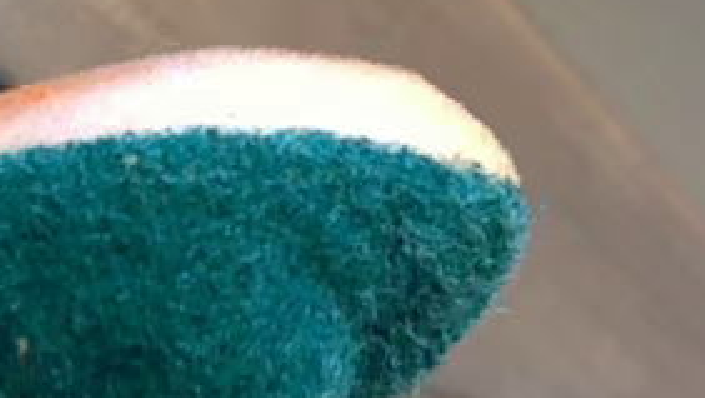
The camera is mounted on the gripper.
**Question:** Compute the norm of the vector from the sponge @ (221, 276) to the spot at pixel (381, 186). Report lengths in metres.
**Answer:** I'd say 0.015 m.

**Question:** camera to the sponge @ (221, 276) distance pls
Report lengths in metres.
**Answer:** 0.065 m or so.

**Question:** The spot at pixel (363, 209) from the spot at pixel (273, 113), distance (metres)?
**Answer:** Roughly 0.011 m.

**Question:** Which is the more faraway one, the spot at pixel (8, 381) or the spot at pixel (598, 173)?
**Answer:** That would be the spot at pixel (598, 173).

